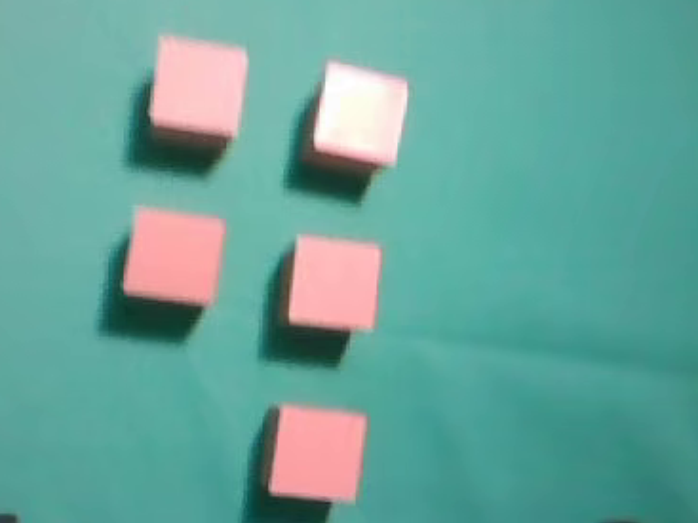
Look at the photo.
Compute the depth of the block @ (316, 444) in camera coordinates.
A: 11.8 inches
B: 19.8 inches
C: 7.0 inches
A

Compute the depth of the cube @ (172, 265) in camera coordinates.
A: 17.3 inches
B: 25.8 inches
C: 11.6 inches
C

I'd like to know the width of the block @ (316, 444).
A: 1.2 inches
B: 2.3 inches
A

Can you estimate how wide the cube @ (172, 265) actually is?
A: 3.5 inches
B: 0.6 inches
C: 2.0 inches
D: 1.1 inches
D

